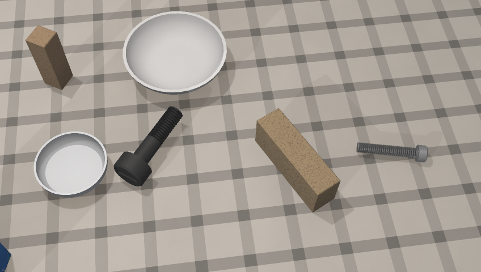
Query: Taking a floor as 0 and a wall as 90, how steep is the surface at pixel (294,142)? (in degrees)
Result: About 0 degrees.
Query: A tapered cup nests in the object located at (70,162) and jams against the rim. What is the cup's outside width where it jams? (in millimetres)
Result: About 60 millimetres.
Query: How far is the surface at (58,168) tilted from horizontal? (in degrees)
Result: About 0 degrees.
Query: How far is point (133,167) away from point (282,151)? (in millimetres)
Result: About 128 millimetres.
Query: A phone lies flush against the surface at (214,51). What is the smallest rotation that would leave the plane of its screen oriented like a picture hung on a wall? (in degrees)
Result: About 46 degrees.
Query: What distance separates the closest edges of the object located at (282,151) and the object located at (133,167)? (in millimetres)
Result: About 70 millimetres.
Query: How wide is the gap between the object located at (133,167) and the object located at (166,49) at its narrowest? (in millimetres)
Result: About 13 millimetres.
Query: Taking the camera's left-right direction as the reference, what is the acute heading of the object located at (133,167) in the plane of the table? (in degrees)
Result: About 60 degrees.
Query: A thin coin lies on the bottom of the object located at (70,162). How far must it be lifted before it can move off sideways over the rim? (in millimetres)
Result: About 13 millimetres.
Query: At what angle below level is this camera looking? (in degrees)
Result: About 59 degrees.
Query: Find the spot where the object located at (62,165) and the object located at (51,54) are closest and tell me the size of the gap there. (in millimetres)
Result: About 61 millimetres.
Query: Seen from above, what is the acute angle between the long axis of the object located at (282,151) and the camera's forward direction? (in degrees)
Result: About 36 degrees.
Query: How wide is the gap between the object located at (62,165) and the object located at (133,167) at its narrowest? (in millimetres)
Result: About 6 millimetres.
